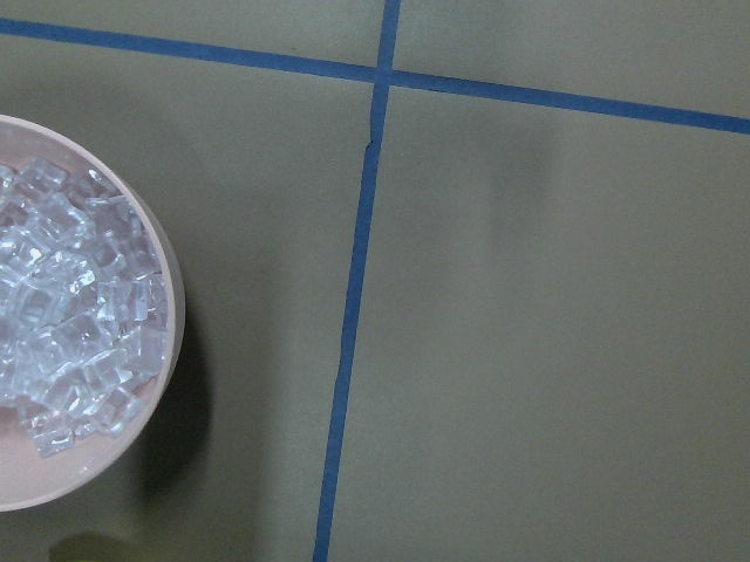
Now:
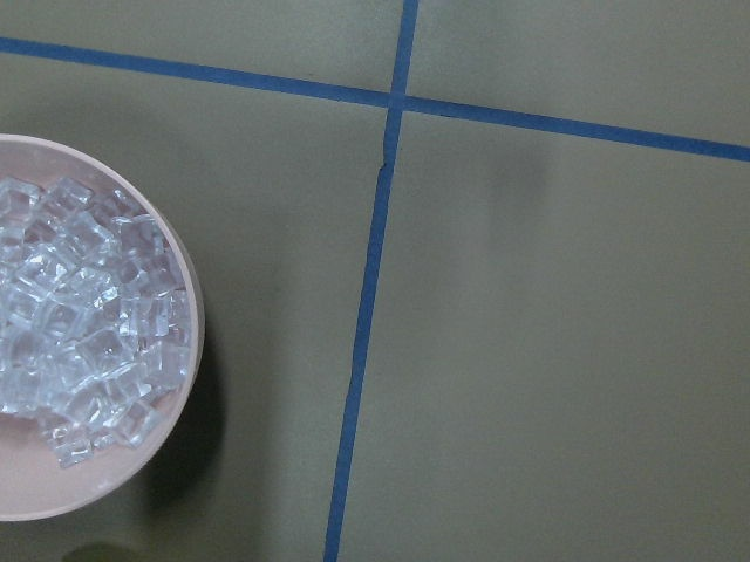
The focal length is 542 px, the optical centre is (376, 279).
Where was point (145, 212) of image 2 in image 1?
[120, 192]
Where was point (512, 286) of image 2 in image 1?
[505, 266]
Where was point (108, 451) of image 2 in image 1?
[89, 439]
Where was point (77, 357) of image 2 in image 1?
[54, 343]
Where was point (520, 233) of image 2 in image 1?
[513, 212]
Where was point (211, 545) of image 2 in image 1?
[200, 533]
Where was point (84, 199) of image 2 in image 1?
[59, 181]
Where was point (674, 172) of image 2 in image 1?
[672, 146]
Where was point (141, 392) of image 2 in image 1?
[121, 379]
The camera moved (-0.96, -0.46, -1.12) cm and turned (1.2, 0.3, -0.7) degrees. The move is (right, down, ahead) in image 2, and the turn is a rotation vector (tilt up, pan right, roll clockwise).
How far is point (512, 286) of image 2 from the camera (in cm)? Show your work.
Match in image 1: (505, 266)
Lens distortion: small
Without the rotation = (505, 266) rotated by (-1.2, -0.3, 0.7) degrees = (502, 279)
Shift in x = 502 − 512 = -10 px
Pixels from centre = 502 − 376 = 126 px
Depth = (focal length × move right − pixels from centre × move ahead) ÷ shift = (542 × (-0.96) − 126 × (-1.12)) ÷ (-10) = (-520.32 − (-141.12)) ÷ (-10) = -379.2 ÷ (-10) = 37.9 cm
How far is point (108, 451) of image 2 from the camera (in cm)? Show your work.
Match in image 1: (89, 439)
Lens distortion: small
Without the rotation = (89, 439) rotated by (-1.2, -0.3, 0.7) degrees = (81, 448)
Shift in x = 81 − 108 = -27 px
Pixels from centre = 81 − 376 = -295 px
Depth = (focal length × move right − pixels from centre × move ahead) ÷ shift = (542 × (-0.96) − (-295) × (-1.12)) ÷ (-27) = (-520.32 − 330.4) ÷ (-27) = -850.72 ÷ (-27) = 31.5 cm
